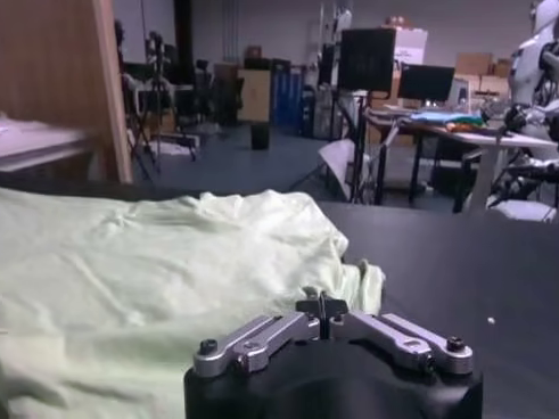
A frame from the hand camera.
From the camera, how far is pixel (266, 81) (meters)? 7.306
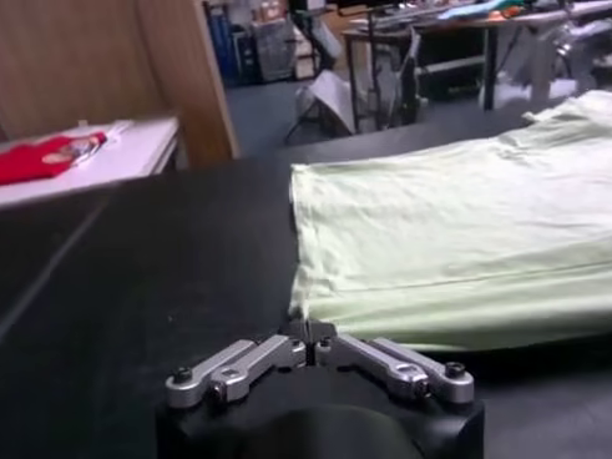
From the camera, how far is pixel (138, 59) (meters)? 1.281
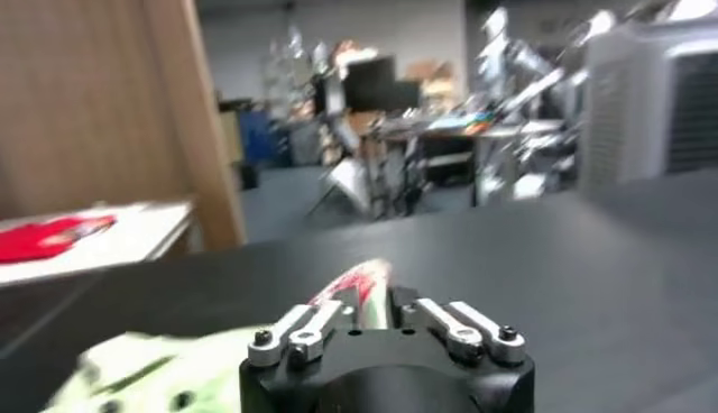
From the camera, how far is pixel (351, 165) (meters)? 3.597
